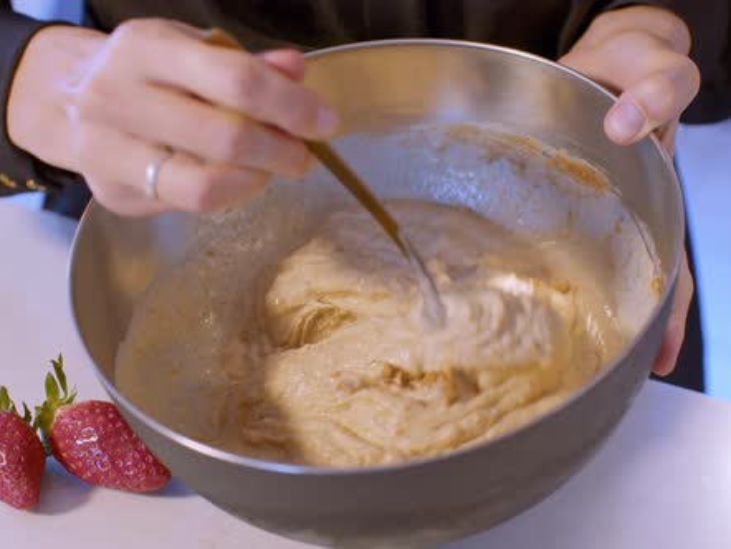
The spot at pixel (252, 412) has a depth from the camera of 651 mm.
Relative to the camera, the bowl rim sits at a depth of 534 mm.
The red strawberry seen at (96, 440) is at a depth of 650 mm.
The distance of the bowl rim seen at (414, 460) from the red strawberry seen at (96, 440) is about 171 mm.
